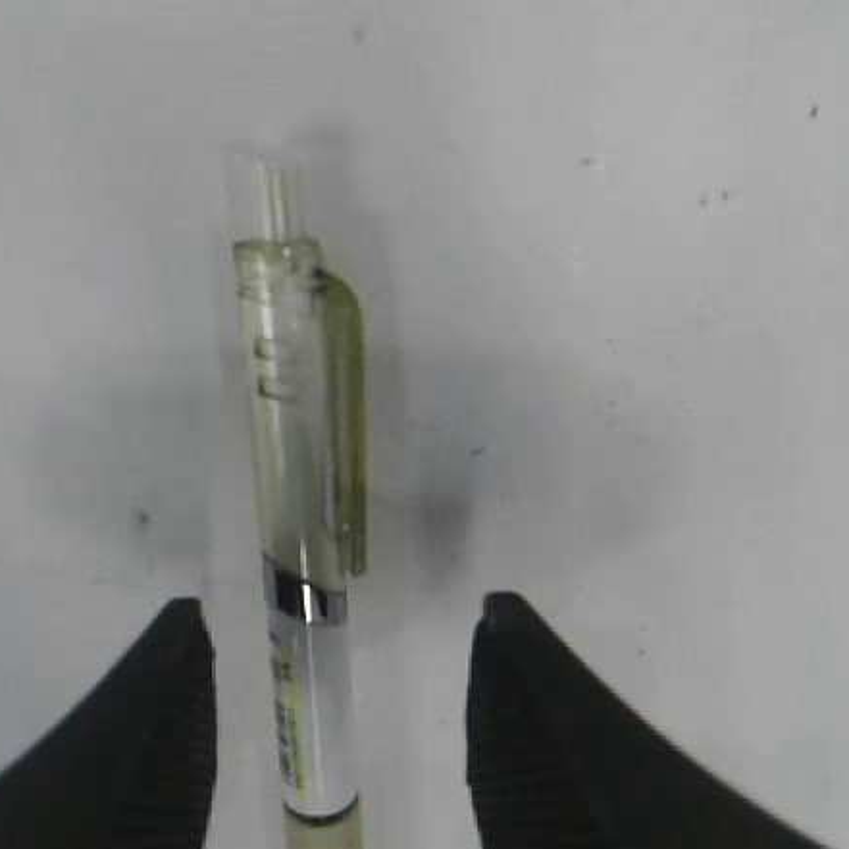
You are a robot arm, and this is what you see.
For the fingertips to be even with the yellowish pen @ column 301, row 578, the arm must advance 0.008 meters.
